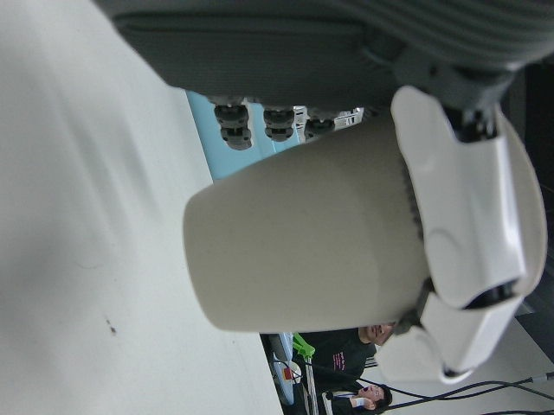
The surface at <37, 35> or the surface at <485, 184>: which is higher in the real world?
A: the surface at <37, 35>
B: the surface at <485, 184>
B
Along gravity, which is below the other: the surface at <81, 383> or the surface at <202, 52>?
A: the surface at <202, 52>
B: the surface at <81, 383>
B
